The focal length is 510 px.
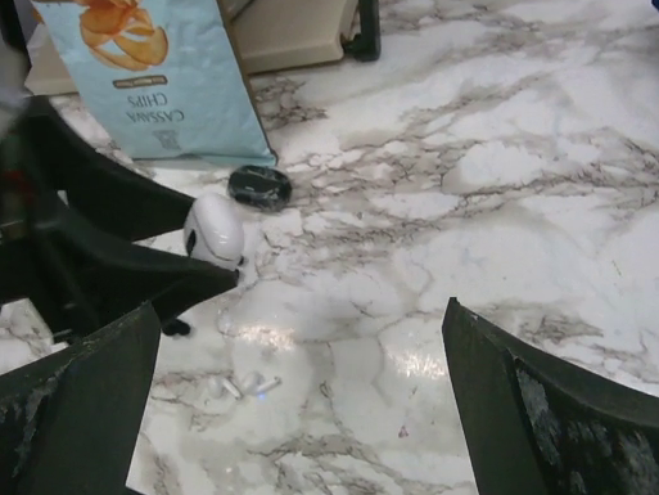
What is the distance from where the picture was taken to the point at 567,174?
396 millimetres

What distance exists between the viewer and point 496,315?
37.4 cm

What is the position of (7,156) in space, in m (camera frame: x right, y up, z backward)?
(-0.139, 0.039, -0.213)

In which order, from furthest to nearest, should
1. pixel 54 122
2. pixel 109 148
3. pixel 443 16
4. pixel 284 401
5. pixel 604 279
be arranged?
pixel 109 148
pixel 443 16
pixel 284 401
pixel 604 279
pixel 54 122

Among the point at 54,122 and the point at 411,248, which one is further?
the point at 411,248

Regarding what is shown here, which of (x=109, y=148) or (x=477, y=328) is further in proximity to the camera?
(x=109, y=148)

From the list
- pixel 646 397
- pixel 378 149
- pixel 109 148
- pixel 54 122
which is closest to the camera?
pixel 646 397

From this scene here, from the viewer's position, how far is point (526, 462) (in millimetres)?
92

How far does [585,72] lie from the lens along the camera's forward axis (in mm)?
423

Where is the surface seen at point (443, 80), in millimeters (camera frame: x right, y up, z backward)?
(106, 154, -469)

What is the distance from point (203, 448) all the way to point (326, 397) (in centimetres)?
11.5

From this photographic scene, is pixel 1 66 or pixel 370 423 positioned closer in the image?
pixel 1 66

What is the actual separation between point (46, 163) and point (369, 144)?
28.6 cm

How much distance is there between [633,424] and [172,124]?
1.553ft

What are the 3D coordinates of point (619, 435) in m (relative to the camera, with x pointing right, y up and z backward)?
(0.037, -0.024, -0.064)

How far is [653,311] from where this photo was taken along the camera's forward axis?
34.0cm

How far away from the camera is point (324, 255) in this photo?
17.44 inches

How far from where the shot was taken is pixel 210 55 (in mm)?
422

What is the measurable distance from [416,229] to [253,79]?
10.54 inches

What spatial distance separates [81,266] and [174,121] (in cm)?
28.4

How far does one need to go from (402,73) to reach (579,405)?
455 millimetres

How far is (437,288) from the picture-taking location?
1.304ft

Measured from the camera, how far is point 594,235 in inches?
14.64
